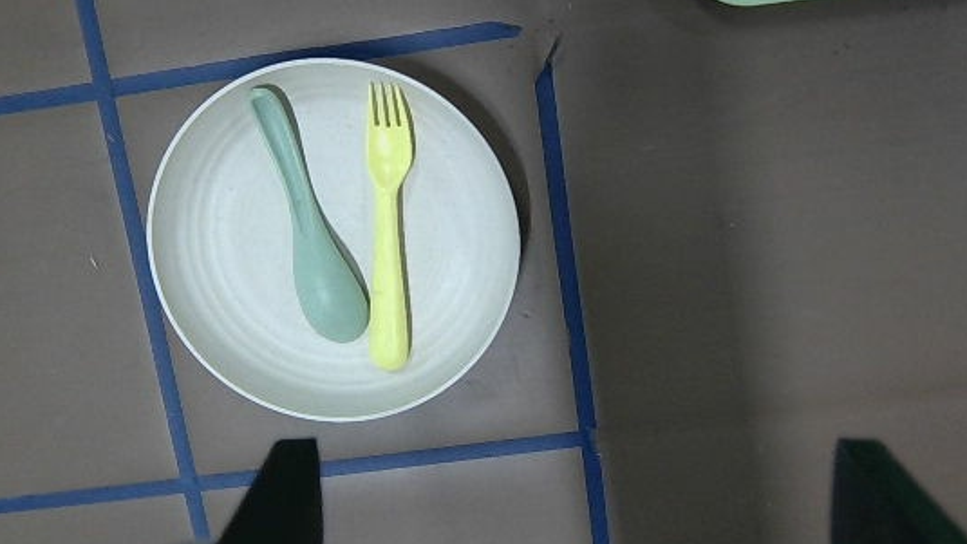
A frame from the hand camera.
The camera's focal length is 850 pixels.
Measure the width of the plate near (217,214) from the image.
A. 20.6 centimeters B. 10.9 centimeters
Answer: A
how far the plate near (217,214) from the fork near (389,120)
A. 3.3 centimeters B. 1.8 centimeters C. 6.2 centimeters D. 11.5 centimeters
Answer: D
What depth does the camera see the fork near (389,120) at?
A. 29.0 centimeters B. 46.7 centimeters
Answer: B
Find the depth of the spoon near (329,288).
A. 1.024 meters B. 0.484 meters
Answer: B
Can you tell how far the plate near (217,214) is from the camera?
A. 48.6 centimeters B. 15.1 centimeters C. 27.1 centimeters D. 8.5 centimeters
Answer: A
